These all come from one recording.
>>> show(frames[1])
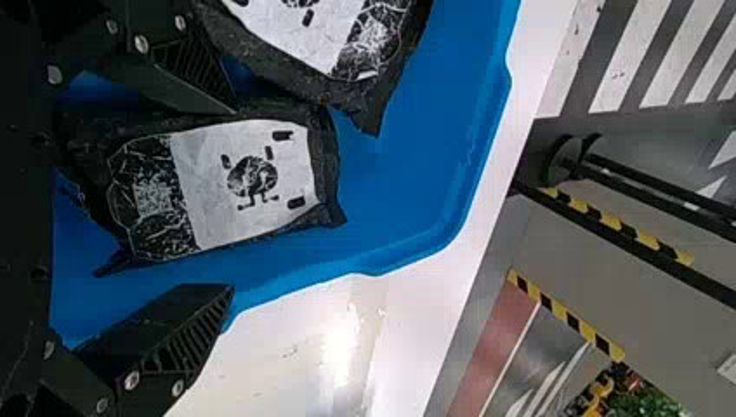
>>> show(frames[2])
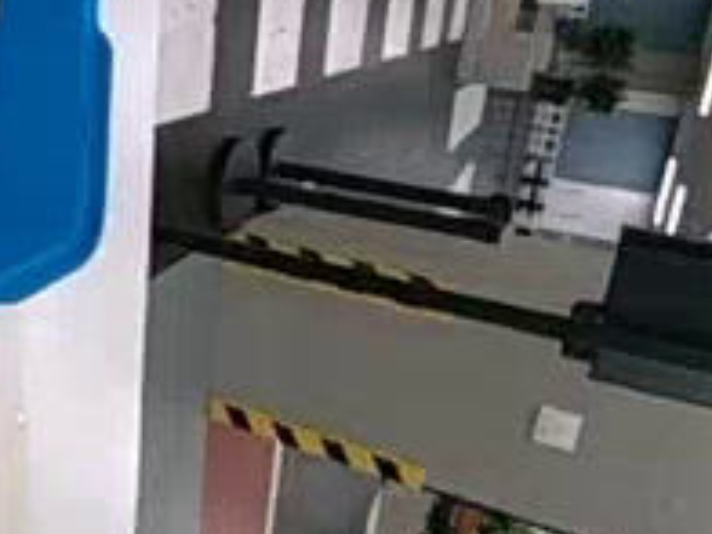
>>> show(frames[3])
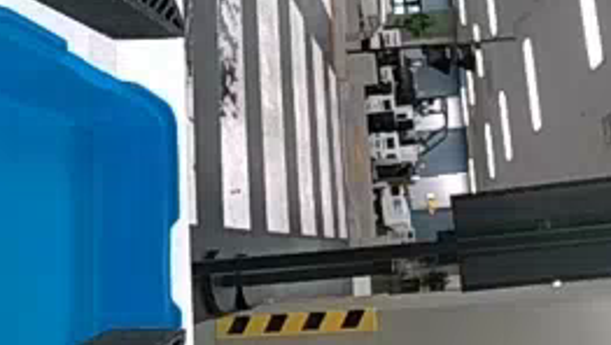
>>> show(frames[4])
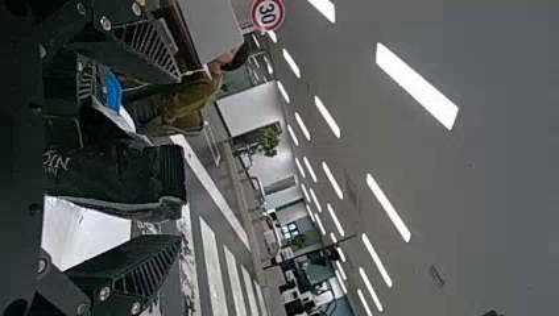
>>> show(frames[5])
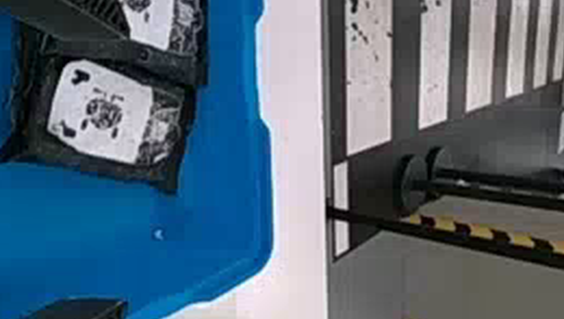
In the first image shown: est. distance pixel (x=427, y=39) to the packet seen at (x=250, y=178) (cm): 13.2
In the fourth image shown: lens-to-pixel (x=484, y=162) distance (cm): 231.3
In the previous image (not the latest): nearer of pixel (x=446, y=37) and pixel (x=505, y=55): pixel (x=505, y=55)
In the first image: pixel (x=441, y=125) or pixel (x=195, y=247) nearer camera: pixel (x=195, y=247)
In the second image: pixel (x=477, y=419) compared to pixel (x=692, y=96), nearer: pixel (x=477, y=419)
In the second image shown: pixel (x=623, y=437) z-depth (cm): 246.9
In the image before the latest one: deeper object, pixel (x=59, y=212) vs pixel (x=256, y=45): pixel (x=256, y=45)
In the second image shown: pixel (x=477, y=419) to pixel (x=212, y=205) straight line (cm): 108.7
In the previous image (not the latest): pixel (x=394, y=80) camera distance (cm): 318.1
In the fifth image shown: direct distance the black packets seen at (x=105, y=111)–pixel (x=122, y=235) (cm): 11.1
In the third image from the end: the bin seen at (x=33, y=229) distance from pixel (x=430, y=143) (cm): 789.0
